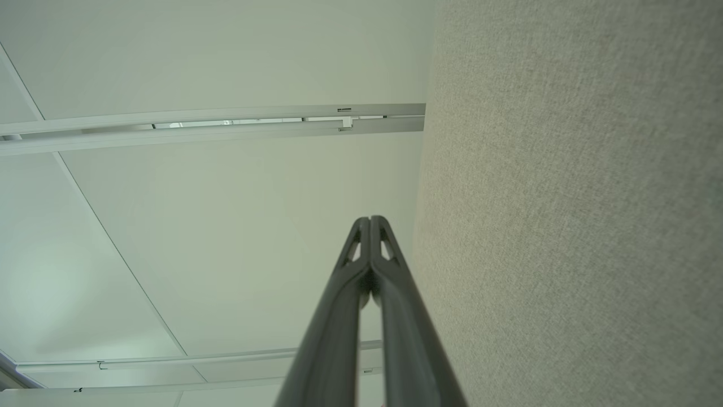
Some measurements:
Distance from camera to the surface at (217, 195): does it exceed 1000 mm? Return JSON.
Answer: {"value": false}
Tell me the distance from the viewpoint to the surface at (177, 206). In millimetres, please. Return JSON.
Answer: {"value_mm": 700}
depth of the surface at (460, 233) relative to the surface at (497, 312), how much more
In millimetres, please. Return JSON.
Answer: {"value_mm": 59}
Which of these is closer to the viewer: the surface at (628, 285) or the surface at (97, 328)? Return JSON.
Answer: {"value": "surface at (628, 285)"}
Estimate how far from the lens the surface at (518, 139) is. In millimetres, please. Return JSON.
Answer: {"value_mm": 188}
